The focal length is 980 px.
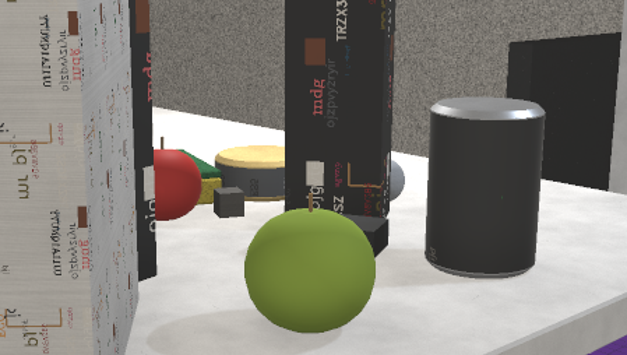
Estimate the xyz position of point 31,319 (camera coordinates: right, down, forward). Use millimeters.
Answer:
(-113, 57, 389)

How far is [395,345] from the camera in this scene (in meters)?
0.529

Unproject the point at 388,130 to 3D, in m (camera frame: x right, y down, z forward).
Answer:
(0.059, -0.037, 0.777)

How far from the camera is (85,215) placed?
381mm

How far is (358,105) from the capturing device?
73.2 centimetres

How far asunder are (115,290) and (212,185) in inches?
14.20

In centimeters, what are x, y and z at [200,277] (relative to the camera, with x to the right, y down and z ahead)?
(-7.4, 6.5, 63.9)

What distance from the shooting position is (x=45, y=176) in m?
0.377

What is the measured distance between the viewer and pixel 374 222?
0.701m

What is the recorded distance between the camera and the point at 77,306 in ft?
1.276

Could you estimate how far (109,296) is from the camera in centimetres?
44.9

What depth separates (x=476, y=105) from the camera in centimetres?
64.4

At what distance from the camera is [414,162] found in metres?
1.012
